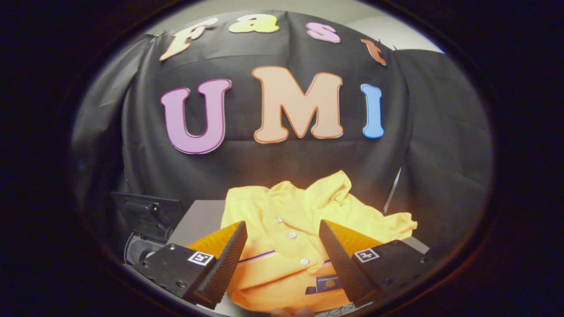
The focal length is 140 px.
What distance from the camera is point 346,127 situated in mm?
540

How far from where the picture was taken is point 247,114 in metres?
0.443

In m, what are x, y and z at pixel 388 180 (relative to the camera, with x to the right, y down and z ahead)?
(0.645, 0.115, 0.731)

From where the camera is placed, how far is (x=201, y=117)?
0.422 metres

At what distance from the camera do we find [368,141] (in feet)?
1.945

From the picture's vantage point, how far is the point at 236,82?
39.3 cm

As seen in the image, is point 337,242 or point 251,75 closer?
point 337,242

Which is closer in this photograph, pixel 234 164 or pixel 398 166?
pixel 234 164

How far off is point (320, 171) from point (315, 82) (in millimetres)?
411

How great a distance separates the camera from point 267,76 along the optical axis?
402 millimetres

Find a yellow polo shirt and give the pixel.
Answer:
[291,229]

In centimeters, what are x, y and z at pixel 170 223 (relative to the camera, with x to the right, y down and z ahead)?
(-33.5, 19.7, 28.5)

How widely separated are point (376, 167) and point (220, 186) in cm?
75.5

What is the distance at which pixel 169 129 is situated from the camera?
0.410 meters

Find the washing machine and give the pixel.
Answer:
(143, 229)

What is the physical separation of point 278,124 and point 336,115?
0.233 metres

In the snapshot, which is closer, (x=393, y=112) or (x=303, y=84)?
(x=303, y=84)

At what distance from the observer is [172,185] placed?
18.63 inches

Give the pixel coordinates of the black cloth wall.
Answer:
(432,167)

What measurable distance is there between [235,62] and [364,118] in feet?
1.924
